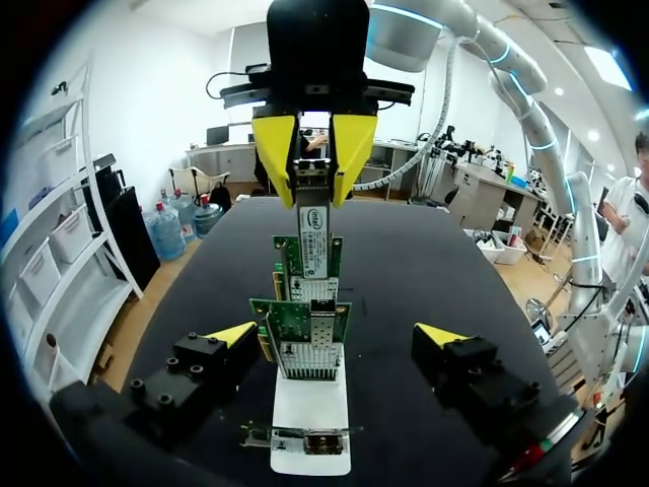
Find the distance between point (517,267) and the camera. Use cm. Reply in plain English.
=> Looking through the camera, point (517,267) is about 166.1cm away.
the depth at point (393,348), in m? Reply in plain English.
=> From where the picture was taken, point (393,348) is about 0.257m away.
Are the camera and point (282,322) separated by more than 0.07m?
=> Yes.
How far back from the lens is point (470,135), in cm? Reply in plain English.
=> In this image, the depth of point (470,135) is roughly 226.5cm.
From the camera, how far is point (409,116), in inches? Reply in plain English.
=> In camera coordinates, point (409,116) has a depth of 92.5in.
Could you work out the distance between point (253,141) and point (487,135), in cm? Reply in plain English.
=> The distance of point (253,141) from point (487,135) is about 319.4cm.
